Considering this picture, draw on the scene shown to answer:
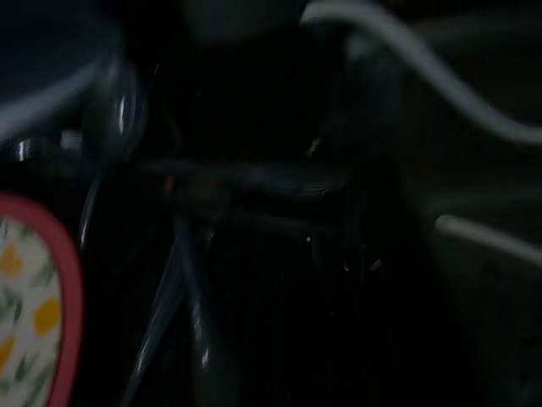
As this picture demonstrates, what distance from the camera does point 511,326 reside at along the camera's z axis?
298 mm

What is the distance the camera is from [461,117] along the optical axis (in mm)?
299

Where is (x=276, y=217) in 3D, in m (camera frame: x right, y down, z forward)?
(0.000, 0.004, 0.094)

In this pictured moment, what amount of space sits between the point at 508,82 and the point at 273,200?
30.5 centimetres

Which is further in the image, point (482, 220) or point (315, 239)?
point (482, 220)

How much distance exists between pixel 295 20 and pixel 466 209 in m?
0.261

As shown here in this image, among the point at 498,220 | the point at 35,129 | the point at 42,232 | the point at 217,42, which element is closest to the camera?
the point at 42,232

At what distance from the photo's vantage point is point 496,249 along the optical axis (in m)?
0.345

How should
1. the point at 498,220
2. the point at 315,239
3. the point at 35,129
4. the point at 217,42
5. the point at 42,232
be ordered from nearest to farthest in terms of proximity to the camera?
the point at 315,239
the point at 42,232
the point at 35,129
the point at 217,42
the point at 498,220

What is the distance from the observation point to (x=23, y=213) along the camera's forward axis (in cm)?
14.6

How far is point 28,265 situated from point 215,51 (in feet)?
0.629

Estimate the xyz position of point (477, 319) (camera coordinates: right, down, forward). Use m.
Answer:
(0.181, 0.105, 0.307)

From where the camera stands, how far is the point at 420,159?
1.087 feet

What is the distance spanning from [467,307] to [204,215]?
0.310 metres

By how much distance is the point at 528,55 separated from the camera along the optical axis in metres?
0.288

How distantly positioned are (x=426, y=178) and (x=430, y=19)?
0.146 meters

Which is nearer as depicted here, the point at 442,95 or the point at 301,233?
the point at 301,233

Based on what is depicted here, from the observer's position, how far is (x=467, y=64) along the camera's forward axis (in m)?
0.288

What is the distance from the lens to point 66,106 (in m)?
0.233

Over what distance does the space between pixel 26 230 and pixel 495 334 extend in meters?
0.346

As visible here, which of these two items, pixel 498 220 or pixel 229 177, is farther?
pixel 498 220

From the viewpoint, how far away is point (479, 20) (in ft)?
0.915

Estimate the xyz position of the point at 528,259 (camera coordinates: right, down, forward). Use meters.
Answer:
(0.246, 0.055, 0.333)
